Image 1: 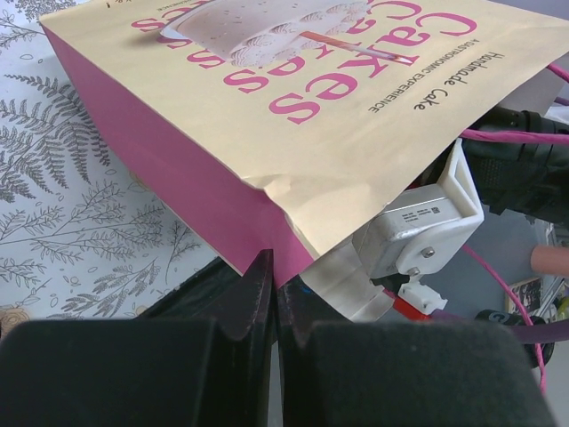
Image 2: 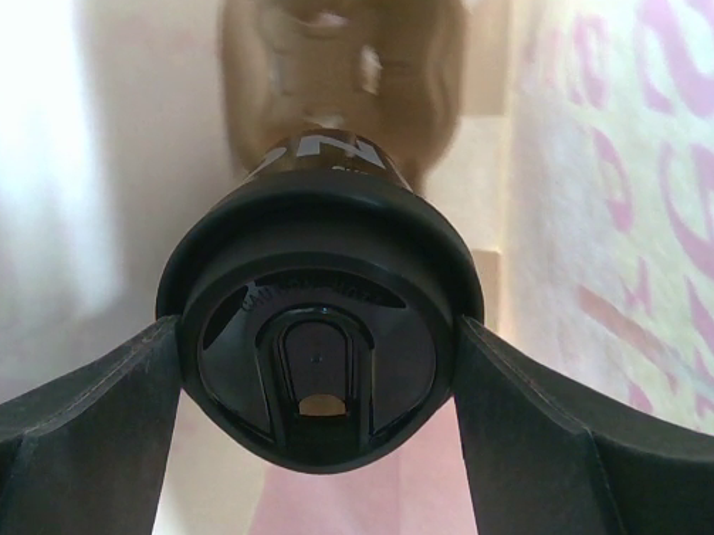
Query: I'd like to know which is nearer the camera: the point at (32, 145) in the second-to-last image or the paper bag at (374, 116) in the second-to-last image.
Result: The paper bag at (374, 116) in the second-to-last image
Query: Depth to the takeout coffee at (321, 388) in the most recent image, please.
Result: 15 cm
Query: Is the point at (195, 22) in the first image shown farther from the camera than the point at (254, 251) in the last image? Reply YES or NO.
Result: YES
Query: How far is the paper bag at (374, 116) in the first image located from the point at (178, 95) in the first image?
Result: 8 cm
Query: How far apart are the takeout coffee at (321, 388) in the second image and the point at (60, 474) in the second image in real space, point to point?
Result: 8 cm
